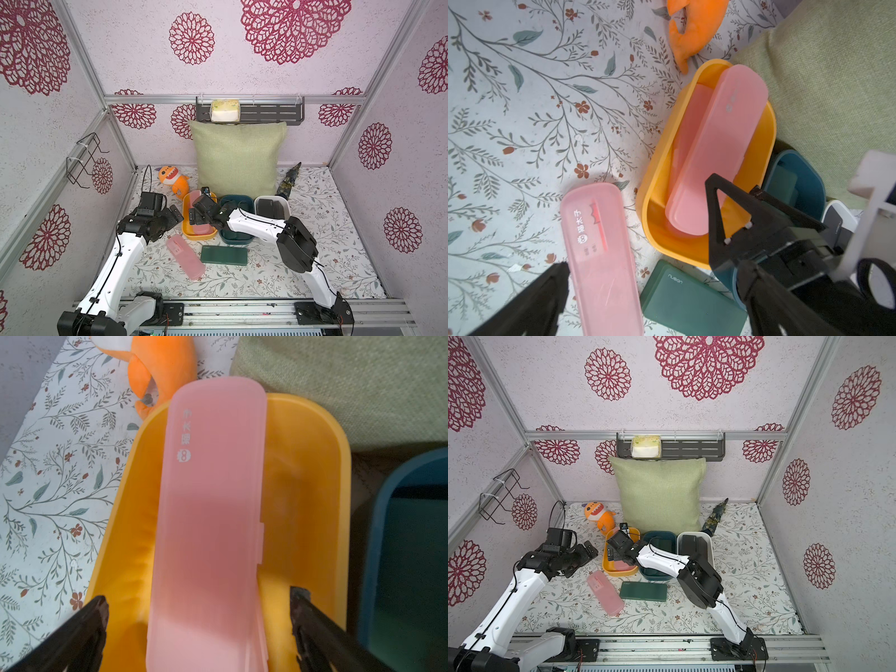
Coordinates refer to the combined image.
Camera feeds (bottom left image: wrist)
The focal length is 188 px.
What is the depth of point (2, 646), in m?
0.220
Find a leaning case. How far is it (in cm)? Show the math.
Position in the image: (209, 510)
Edge pixels: (157, 524), (263, 524)
Apparent size = 263 - 157 = 106 px
True size ≈ 7.9 cm
Depth = focal length × true size / apparent size = 188 × 7.9 / 106 = 14.0 cm
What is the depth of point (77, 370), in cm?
32.1
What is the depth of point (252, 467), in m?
0.135
